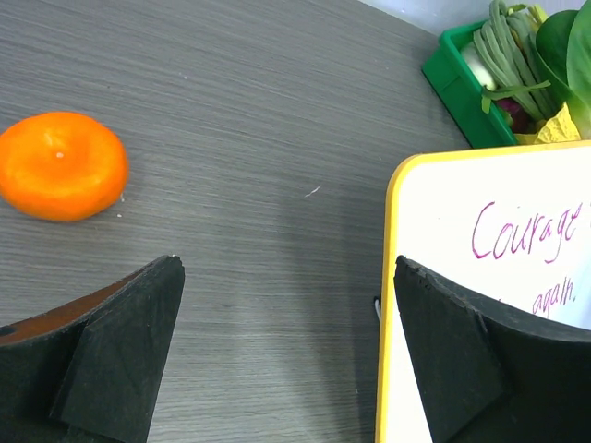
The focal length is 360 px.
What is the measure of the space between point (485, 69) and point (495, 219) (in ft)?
1.066

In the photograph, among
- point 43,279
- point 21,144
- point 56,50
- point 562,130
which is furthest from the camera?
point 562,130

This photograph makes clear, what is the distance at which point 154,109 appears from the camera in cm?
34.3

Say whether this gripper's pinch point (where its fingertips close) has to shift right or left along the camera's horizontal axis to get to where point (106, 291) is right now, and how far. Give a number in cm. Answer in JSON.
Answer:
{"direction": "left", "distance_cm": 5.2}

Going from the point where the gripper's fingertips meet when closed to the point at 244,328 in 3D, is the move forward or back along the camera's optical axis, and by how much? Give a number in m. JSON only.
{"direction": "forward", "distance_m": 0.164}

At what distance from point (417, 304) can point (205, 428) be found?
23.0 cm

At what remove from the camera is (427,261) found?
245 mm

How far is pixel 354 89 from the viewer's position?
46.6 cm

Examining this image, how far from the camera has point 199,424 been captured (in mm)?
276

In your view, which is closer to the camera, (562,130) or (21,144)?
(21,144)

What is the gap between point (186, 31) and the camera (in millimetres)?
386

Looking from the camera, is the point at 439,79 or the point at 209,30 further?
the point at 439,79

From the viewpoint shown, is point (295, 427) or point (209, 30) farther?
point (209, 30)

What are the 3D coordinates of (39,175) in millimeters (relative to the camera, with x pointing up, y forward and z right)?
(32, 239, -172)

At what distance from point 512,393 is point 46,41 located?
0.415 metres

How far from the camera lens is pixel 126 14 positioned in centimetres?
36.3

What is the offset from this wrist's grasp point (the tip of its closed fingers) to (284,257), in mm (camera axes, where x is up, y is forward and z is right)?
(-15, 201, -8)

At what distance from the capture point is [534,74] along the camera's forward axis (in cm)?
46.8

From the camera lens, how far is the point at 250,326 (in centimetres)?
31.6

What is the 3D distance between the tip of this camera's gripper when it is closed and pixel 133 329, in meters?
0.065

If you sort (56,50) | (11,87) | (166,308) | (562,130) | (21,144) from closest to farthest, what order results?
(166,308) → (21,144) → (11,87) → (56,50) → (562,130)

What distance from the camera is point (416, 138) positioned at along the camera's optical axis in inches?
19.10

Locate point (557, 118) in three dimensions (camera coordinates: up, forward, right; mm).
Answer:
(127, 434, 316)

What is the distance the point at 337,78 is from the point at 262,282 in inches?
11.09

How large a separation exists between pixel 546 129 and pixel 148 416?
1.673 ft

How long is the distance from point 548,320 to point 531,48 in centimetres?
52.5

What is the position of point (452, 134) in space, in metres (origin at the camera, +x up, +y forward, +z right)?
(0.129, 0.522, 0.225)
